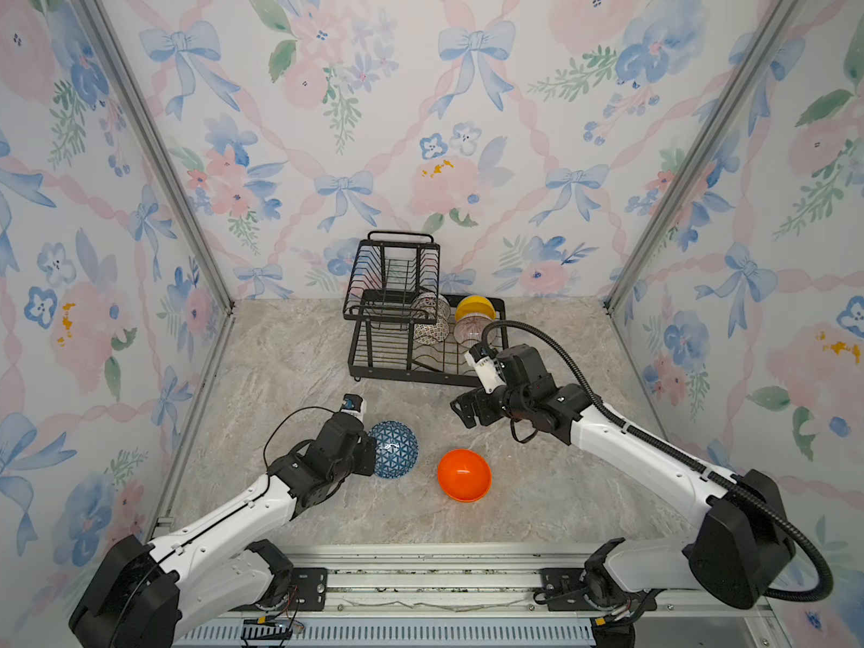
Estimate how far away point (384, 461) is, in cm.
85.1
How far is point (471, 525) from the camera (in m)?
0.831
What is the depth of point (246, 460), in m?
0.918
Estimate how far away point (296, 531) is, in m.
0.822
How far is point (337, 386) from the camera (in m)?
1.045
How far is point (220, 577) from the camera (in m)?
0.558
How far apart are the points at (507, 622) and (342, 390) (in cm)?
59.9
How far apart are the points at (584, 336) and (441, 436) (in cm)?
53.2
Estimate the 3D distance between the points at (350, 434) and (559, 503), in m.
0.517
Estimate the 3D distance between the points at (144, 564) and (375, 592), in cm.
45.9
